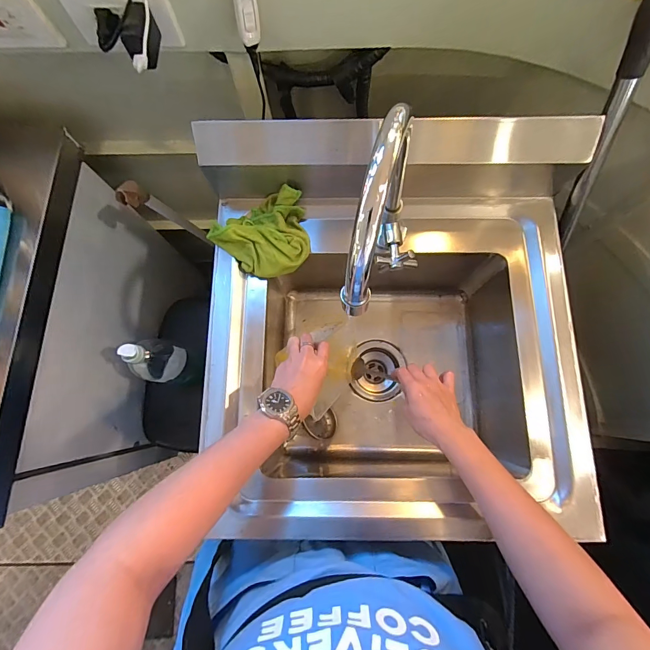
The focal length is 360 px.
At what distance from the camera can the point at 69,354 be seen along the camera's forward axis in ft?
2.066

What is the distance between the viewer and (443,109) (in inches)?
23.50

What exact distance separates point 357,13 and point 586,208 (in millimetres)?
544

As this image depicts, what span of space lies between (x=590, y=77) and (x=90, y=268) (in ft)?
2.717

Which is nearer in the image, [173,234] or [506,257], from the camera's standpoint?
[506,257]

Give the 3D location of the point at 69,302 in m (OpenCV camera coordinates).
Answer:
(-0.434, -0.039, 0.622)

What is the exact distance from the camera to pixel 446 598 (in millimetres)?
427

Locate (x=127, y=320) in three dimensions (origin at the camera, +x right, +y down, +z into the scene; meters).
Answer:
(-0.435, -0.011, 0.804)

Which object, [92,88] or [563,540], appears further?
[92,88]

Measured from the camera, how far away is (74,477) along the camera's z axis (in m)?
0.689

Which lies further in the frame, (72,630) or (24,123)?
(24,123)

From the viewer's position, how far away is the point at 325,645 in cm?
28.4

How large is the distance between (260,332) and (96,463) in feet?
1.688

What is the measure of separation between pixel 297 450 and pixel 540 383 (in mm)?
414

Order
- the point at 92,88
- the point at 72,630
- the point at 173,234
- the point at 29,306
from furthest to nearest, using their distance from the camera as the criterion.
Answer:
the point at 173,234 > the point at 92,88 > the point at 29,306 > the point at 72,630

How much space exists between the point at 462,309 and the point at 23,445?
0.756 m

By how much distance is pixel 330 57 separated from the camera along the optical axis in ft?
1.700

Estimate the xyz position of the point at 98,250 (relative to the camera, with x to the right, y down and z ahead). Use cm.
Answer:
(-42.8, -14.2, 68.8)

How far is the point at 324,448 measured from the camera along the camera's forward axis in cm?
66.1

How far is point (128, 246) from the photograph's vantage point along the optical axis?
788 millimetres

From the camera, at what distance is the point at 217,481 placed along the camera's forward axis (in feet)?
1.150

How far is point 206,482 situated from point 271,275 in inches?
10.95

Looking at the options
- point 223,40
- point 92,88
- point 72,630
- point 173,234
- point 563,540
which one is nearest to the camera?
point 72,630
